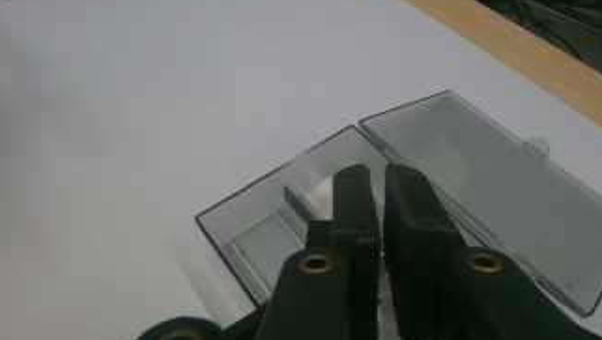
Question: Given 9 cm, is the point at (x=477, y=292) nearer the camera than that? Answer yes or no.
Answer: yes

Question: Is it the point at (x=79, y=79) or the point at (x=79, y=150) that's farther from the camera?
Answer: the point at (x=79, y=79)

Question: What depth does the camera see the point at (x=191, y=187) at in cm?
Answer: 31.1 cm

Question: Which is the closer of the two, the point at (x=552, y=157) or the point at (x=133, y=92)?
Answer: the point at (x=552, y=157)

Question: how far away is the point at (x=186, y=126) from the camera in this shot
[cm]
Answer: 34.9 cm

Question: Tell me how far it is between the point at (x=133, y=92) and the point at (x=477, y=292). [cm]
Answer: 37.3 cm

